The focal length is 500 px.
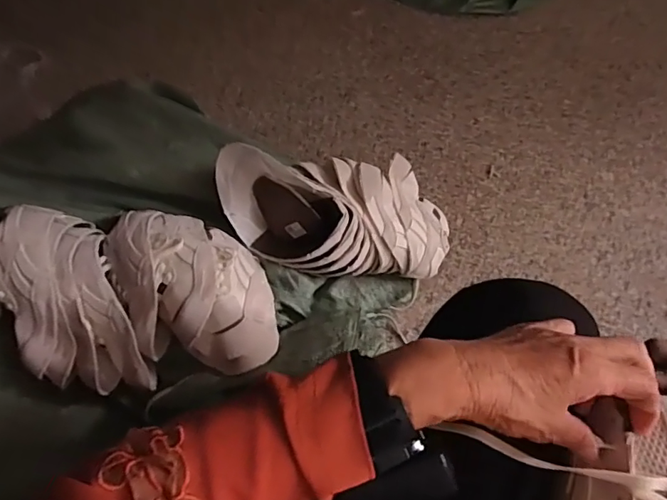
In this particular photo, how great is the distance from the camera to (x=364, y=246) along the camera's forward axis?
0.760 m

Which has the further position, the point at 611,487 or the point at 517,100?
the point at 517,100

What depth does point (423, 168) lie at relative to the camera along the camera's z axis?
3.310 feet

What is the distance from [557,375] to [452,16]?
116.6cm

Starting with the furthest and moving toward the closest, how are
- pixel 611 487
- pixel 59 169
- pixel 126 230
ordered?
1. pixel 59 169
2. pixel 126 230
3. pixel 611 487

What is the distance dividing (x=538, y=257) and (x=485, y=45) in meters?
0.592

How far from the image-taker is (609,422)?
333 mm

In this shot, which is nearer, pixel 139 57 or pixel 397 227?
pixel 397 227

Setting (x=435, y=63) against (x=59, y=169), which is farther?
(x=435, y=63)

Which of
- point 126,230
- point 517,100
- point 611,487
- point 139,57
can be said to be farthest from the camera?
point 139,57

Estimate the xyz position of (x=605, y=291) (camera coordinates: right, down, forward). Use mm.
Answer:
(474, 73, 844)

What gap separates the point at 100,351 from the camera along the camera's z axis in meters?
0.643

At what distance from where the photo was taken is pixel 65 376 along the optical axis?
2.039 feet

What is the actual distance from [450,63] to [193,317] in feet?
2.911

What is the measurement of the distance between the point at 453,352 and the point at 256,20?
123.9 centimetres

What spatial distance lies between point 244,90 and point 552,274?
0.783 m

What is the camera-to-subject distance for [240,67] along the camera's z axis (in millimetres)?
1209

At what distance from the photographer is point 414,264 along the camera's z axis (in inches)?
31.15

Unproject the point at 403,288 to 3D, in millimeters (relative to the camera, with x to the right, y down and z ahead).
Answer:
(123, 66, 852)

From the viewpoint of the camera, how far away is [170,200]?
769 millimetres

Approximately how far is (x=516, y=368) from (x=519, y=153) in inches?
32.23

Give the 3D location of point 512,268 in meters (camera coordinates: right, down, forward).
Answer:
(0.324, 0.033, 0.885)

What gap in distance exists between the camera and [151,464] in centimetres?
26.0
